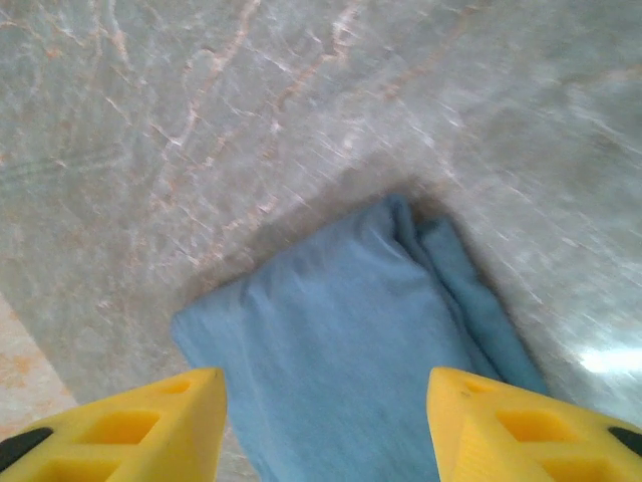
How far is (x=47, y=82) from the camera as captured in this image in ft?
0.87

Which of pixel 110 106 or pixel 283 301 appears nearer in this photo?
pixel 283 301

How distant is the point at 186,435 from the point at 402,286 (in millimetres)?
100

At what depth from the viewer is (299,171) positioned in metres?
0.18

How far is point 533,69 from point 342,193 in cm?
8.7

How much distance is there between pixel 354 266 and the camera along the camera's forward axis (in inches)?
6.27

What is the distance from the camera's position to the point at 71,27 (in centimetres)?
22.9

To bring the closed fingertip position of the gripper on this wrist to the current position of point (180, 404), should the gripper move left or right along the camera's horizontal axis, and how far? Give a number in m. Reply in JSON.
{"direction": "left", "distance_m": 0.027}

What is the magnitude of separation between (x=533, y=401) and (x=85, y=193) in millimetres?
327

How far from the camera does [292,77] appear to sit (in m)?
0.17

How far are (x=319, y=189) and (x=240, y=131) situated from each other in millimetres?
51

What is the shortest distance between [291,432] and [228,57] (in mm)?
189

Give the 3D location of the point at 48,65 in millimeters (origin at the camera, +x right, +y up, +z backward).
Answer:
(-183, 114, -257)

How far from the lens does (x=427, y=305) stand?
150 millimetres

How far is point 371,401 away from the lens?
177 millimetres

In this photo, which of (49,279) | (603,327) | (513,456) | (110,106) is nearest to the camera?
(513,456)

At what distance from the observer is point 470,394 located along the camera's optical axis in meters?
0.07

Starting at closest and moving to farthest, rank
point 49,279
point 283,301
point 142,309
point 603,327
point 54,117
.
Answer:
point 603,327
point 283,301
point 54,117
point 142,309
point 49,279

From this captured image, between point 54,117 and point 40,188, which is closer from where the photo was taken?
point 54,117

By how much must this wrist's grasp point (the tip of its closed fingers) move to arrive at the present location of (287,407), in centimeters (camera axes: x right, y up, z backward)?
(-2.0, -5.3, -11.0)

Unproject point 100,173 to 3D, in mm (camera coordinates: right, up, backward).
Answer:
(-160, 46, -278)

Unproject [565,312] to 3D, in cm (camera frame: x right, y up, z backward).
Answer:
(9.1, -2.8, -14.8)

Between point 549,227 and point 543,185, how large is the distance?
1.6cm

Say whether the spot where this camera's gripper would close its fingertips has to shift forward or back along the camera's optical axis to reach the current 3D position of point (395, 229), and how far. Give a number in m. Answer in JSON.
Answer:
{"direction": "forward", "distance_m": 0.059}

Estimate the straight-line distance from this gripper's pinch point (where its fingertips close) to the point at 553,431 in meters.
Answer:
0.05

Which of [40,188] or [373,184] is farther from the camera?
[40,188]

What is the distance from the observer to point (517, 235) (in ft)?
0.48
